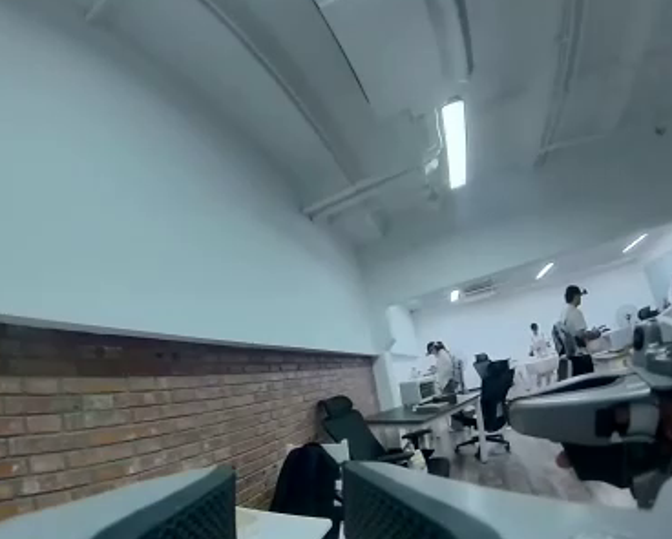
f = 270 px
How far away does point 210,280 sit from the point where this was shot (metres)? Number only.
1.18

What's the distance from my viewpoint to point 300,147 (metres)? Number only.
2.42

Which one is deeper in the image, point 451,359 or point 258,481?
point 451,359

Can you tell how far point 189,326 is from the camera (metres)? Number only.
0.96

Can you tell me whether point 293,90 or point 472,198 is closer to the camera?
point 293,90

